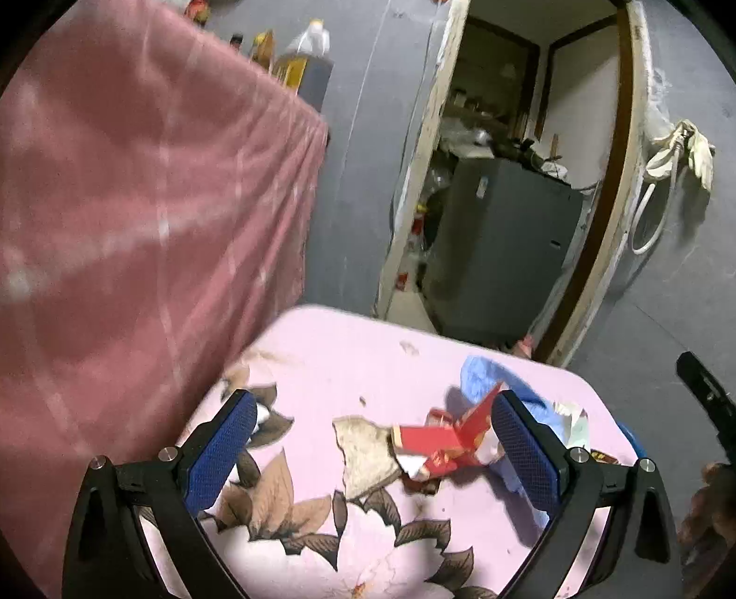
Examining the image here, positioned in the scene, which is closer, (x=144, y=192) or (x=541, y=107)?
(x=144, y=192)

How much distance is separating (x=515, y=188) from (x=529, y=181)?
0.258 feet

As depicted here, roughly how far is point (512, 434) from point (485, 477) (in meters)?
0.13

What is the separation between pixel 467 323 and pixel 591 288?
1.968 ft

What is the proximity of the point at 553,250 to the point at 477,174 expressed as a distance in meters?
0.49

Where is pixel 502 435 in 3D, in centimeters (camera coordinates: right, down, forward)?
(5.2, 5.1, 9.2)

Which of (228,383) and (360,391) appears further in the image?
(360,391)

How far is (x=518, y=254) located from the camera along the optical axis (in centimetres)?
111.0

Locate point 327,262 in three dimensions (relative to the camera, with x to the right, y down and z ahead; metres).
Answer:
(-0.107, -0.096, 0.749)

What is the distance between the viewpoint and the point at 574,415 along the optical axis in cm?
21.0

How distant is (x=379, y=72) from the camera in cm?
53.7

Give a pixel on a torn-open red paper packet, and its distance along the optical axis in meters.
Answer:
(438,445), 0.170 meters

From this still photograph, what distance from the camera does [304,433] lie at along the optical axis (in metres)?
0.18

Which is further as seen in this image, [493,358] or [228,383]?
[493,358]

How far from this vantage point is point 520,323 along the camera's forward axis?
4.110ft

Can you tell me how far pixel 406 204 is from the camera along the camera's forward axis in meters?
0.70

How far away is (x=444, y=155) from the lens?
1.66 m

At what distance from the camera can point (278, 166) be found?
1.036ft
